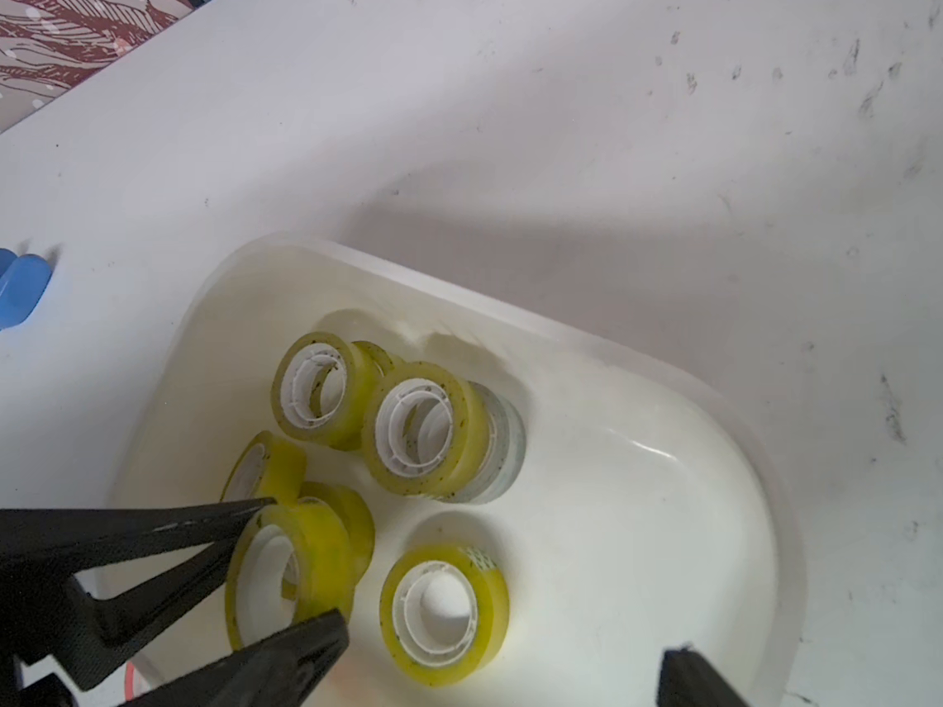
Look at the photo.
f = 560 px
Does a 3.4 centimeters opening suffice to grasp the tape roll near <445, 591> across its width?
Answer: No.
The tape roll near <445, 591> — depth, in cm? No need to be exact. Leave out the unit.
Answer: 23
